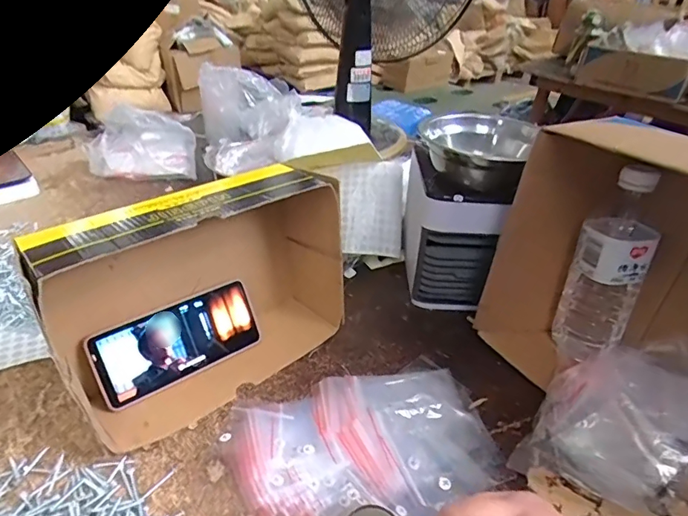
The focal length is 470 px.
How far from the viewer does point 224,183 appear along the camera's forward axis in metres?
0.475

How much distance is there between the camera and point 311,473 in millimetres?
406

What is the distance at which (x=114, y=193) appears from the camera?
0.824 meters

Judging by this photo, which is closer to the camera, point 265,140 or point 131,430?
point 131,430

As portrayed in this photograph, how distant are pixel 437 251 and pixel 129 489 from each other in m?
0.395

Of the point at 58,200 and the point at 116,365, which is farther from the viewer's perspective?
the point at 58,200

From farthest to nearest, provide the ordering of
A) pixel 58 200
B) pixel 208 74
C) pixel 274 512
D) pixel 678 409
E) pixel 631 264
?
pixel 208 74 → pixel 58 200 → pixel 631 264 → pixel 678 409 → pixel 274 512

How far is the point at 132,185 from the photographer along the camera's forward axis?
854mm

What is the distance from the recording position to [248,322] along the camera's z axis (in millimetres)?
525

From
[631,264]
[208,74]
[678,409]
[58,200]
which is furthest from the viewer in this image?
[208,74]

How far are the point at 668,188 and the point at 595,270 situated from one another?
0.098 metres

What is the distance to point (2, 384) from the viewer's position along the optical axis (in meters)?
0.479

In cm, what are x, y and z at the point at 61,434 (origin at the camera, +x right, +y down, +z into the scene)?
(-26.1, 16.3, 43.5)

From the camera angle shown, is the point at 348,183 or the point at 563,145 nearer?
the point at 563,145

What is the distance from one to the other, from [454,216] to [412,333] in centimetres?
14.9

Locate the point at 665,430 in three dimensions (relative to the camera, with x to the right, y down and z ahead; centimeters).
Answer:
(28.1, 15.1, 41.2)

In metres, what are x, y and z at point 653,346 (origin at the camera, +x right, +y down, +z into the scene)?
(0.326, 0.094, 0.496)

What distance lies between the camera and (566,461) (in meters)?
0.422

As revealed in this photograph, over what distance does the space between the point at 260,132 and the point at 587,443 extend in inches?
29.46

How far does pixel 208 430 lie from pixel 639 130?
499mm

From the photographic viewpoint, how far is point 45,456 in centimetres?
41.3

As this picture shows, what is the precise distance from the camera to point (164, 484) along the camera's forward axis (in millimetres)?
401

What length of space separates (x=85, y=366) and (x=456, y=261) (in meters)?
0.413
